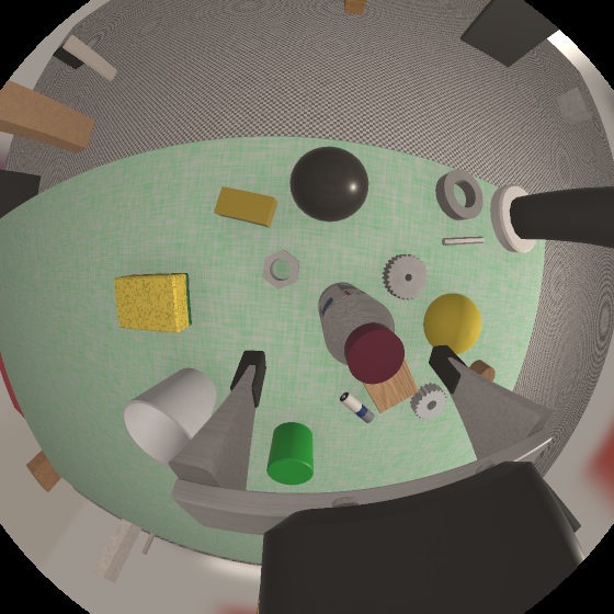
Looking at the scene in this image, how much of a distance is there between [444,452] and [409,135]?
1.345m

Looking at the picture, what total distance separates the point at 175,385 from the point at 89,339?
211 mm

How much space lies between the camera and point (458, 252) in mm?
222

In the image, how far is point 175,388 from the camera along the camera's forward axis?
195 mm

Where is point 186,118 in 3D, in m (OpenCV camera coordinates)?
(-0.674, -1.056, 0.887)

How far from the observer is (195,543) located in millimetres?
395

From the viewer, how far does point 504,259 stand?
22.2cm

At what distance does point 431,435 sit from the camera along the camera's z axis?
0.277 m

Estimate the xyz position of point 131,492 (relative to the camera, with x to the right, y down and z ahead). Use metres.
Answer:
(-0.454, 0.479, 0.340)

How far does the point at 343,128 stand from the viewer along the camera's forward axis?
0.922m

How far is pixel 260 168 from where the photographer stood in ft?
0.673

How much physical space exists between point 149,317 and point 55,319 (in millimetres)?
287

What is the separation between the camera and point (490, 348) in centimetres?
24.7

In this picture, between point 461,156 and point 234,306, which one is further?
point 461,156

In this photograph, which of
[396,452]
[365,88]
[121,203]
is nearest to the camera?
[121,203]

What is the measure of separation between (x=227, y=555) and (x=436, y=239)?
97.1 cm

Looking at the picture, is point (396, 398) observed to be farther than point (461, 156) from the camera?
No
